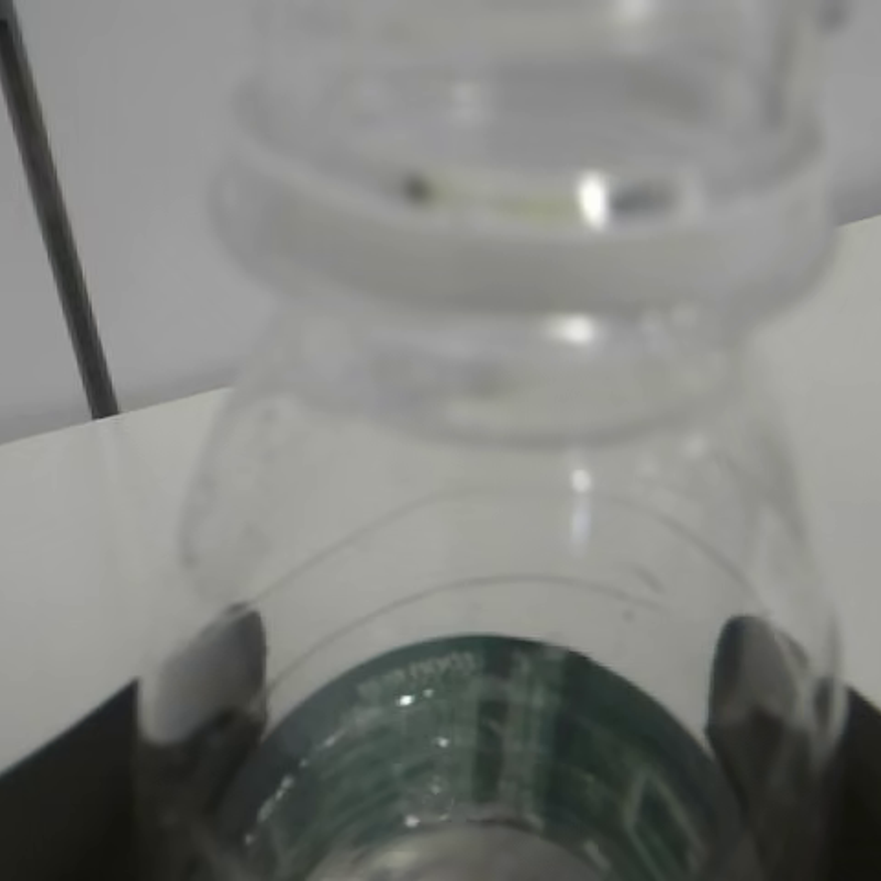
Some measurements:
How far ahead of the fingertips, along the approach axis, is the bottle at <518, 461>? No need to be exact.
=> around 7 inches
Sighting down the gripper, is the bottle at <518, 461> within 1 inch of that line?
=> no
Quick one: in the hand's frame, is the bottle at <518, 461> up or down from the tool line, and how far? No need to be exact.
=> down 2 inches
